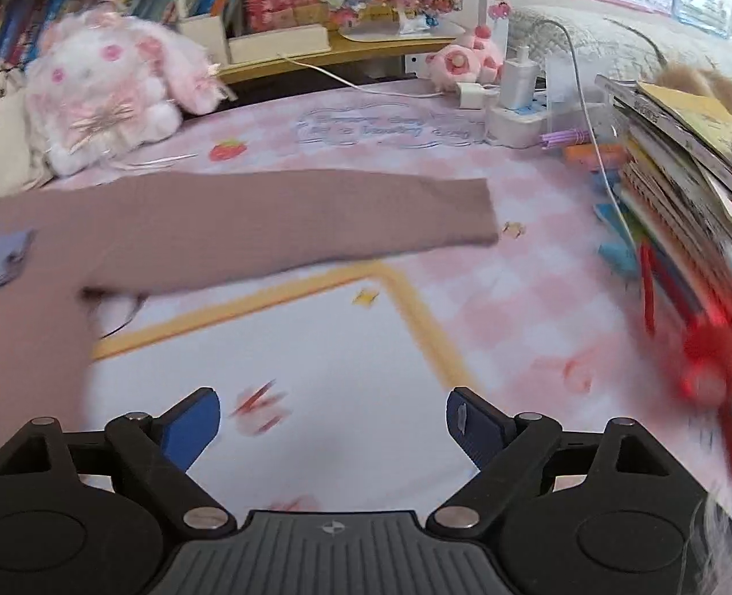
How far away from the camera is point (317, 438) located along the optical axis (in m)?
0.193

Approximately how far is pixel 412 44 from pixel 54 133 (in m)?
0.450

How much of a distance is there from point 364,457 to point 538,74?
366mm

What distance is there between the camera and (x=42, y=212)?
0.309 meters

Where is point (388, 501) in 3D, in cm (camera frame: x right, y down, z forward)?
(1.1, 8.9, 17.2)

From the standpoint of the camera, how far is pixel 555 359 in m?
0.220

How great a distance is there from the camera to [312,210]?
0.300m

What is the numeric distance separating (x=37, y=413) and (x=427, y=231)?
0.273 metres

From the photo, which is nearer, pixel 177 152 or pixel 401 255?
pixel 401 255

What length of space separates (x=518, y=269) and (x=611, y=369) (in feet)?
0.295

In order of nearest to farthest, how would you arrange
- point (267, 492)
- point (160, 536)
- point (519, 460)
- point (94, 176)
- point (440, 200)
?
point (160, 536)
point (519, 460)
point (267, 492)
point (440, 200)
point (94, 176)

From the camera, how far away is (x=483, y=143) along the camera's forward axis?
1.256ft

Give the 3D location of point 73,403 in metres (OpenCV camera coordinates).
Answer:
(-0.162, 0.061, 0.193)

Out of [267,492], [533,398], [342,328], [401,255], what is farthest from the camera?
[401,255]

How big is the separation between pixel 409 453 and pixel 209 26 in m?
0.489

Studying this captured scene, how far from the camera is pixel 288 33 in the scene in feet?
1.477

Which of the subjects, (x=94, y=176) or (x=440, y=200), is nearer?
(x=440, y=200)

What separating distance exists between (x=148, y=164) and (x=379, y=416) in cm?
34.0

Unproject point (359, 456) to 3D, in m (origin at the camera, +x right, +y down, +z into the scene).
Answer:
(-0.002, 0.073, 0.187)

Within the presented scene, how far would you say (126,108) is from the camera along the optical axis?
13.94 inches

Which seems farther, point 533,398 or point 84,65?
point 84,65

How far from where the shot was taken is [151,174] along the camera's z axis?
13.15 inches

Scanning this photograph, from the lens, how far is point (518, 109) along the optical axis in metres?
0.366
